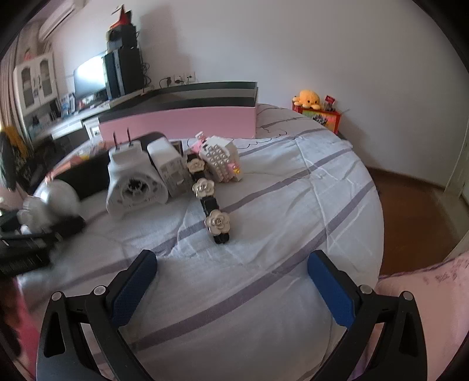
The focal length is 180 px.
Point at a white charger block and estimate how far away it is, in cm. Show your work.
Position in the image: (170, 164)
Opposite edges: (158, 172), (183, 159)
Size in pixels = √((183 − 158)² + (172 − 159)²) = 28 px
Physical size ≈ 2.2 cm
Depth = focal length × physical size ÷ size in pixels = 180 × 2.2 ÷ 28 = 14.1 cm
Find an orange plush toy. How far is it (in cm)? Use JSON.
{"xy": [308, 98], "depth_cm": 93.7}
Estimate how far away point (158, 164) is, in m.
0.13
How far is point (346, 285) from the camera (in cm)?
6.3
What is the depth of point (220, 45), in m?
0.91
